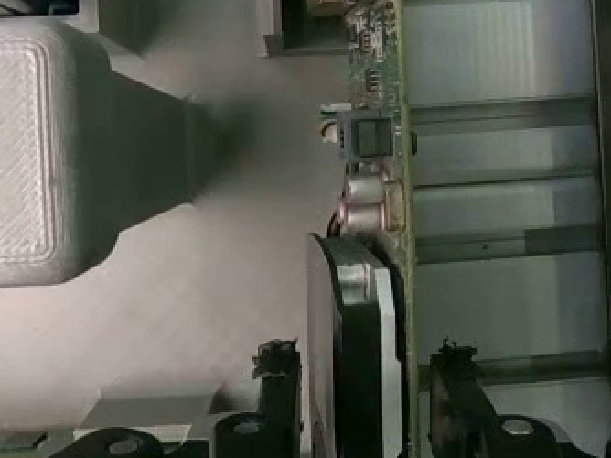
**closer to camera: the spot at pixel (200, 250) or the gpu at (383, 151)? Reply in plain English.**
The gpu at (383, 151) sits closer.

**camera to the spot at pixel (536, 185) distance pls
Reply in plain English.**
That's 8.7 in.

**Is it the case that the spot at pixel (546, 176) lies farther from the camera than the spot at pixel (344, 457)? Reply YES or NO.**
YES

